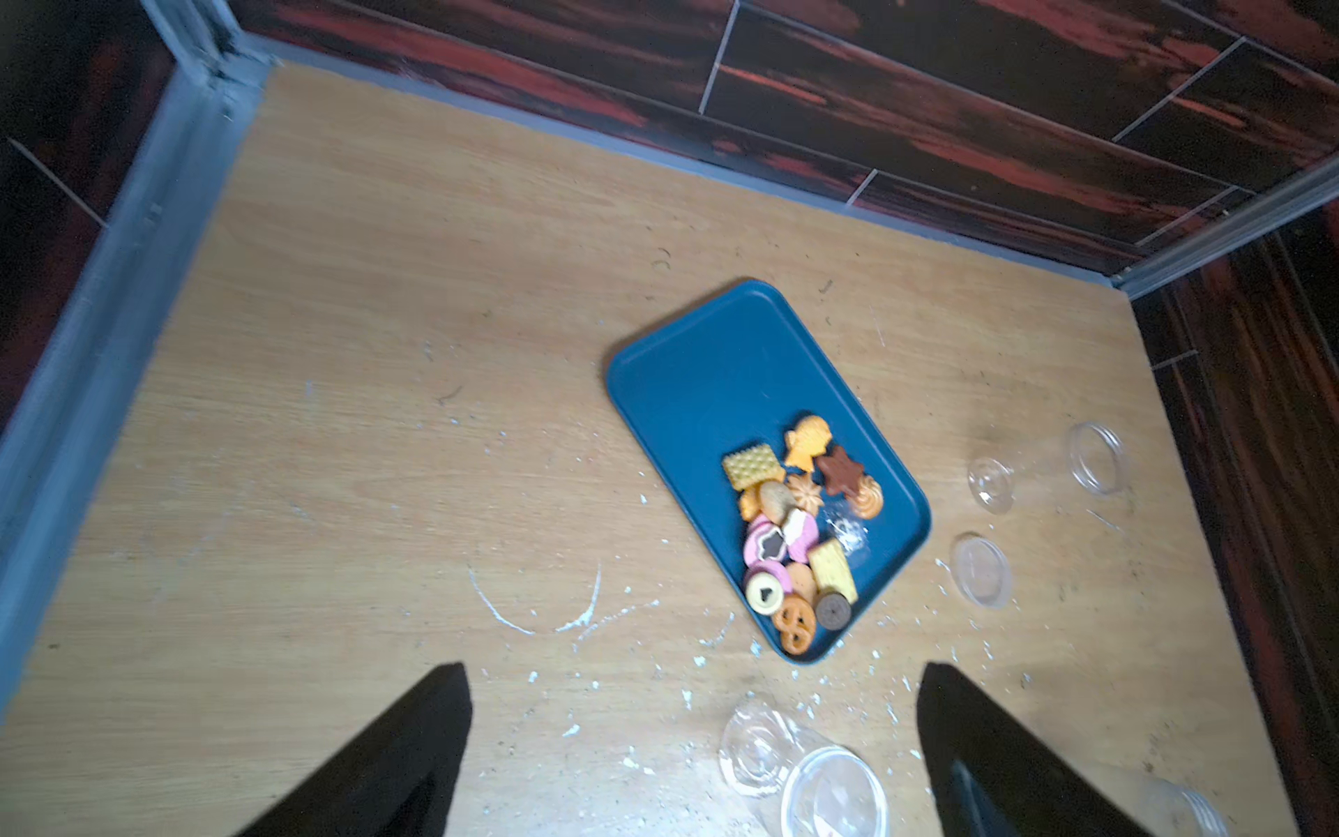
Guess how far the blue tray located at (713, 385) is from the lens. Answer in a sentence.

The distance from the camera to the blue tray located at (713, 385) is 46.0 cm.

